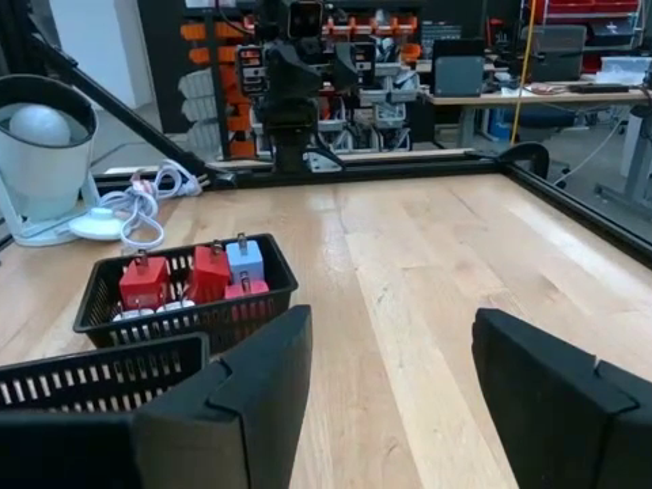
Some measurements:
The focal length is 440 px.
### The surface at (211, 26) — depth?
Maybe 98.5 inches.

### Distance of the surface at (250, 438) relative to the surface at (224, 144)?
Looks like 114.0 inches.

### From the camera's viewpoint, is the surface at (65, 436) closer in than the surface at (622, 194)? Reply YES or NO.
YES.

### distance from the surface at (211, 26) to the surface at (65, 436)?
It comes to 111.5 inches.

